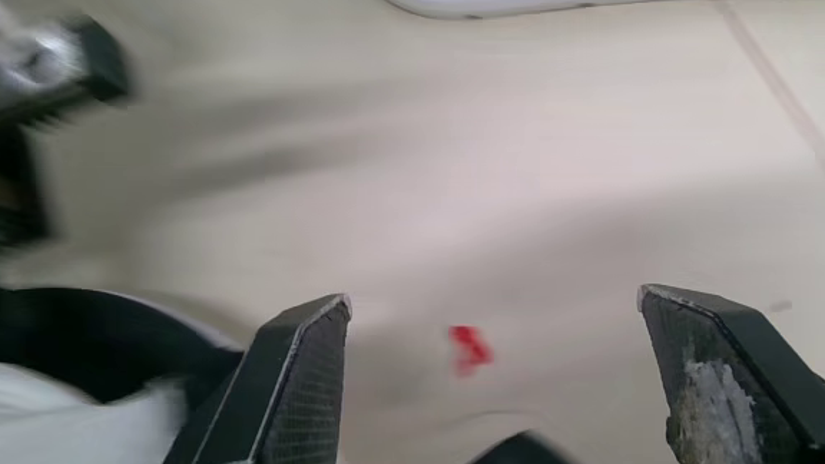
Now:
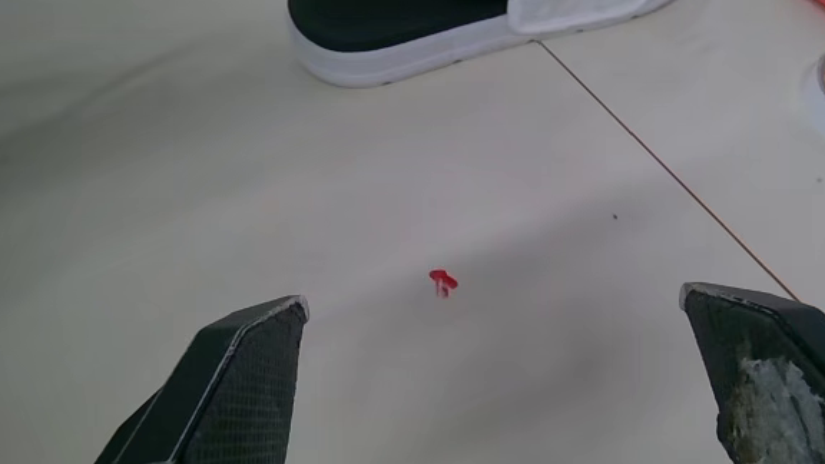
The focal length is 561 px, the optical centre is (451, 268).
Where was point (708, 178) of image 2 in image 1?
out of view
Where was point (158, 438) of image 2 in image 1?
on the gripper
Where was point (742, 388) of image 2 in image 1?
on the gripper
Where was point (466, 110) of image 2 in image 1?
[579, 81]
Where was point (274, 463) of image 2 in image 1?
on the gripper
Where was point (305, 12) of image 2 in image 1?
out of view
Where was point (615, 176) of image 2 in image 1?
[797, 241]
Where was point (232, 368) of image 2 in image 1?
on the gripper
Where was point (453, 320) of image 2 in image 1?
[463, 438]
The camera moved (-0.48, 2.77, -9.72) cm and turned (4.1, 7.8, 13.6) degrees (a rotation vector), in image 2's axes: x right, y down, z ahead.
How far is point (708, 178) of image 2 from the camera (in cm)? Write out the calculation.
Match in image 1: out of view, so can't triangulate
Estimated depth ≈ 27.4 cm
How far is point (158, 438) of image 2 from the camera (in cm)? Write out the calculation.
Match in image 1: it moves with the camera, so can't triangulate
Estimated depth ≈ 6.0 cm
